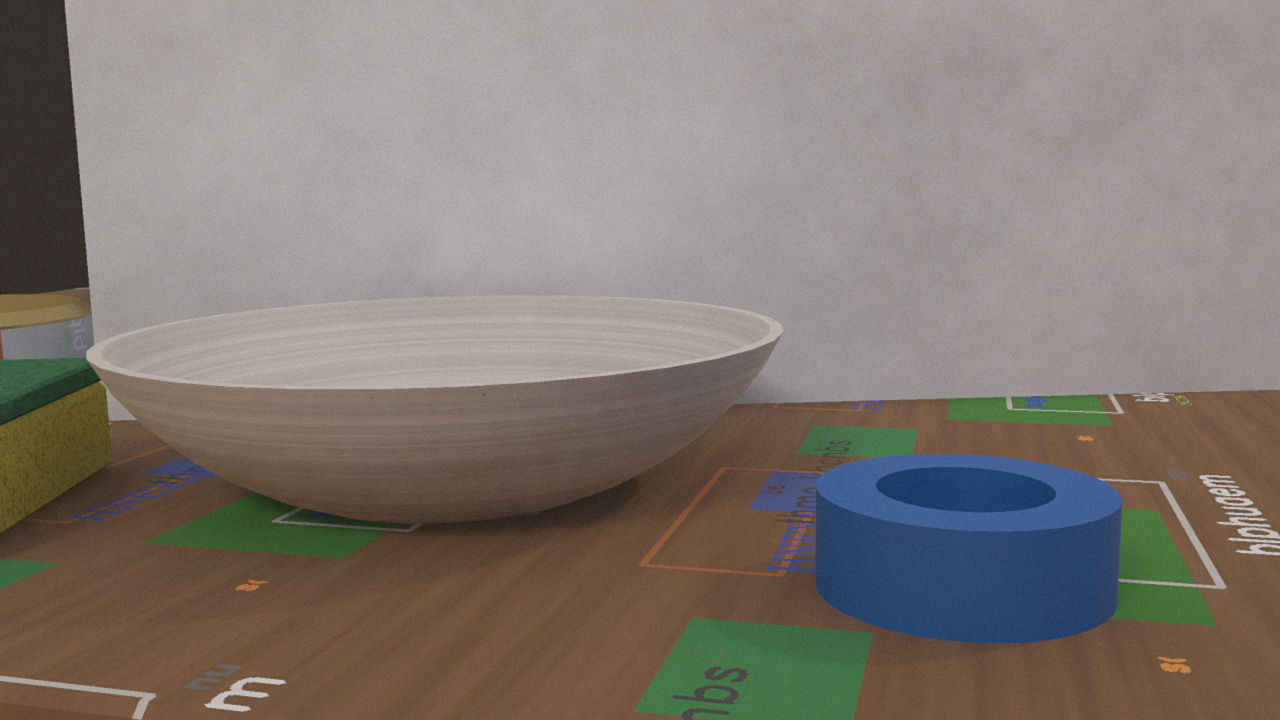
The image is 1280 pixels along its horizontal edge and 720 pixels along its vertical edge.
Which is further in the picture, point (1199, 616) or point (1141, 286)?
point (1141, 286)

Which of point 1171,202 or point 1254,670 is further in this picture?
point 1171,202

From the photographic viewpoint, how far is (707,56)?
0.385m

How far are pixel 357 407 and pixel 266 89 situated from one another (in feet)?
0.634

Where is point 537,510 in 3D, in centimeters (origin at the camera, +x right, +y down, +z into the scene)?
(-2.3, 3.4, 27.6)

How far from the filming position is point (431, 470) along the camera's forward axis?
0.777 ft

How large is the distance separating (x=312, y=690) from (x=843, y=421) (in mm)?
222

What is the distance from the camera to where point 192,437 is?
0.245m

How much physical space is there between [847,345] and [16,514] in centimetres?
25.0

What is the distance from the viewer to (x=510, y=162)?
1.269 ft

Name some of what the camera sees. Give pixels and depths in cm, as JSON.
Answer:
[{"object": "bowl", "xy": [443, 426], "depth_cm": 22.7}]

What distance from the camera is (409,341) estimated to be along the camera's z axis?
0.372 metres

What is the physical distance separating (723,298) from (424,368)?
10.0cm

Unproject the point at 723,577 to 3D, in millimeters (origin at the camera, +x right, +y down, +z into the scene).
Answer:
(16, 42, 232)

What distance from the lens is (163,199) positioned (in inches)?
15.06

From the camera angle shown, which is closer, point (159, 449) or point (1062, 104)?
point (159, 449)

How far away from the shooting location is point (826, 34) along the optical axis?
15.20 inches

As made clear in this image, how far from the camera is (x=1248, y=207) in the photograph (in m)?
0.402
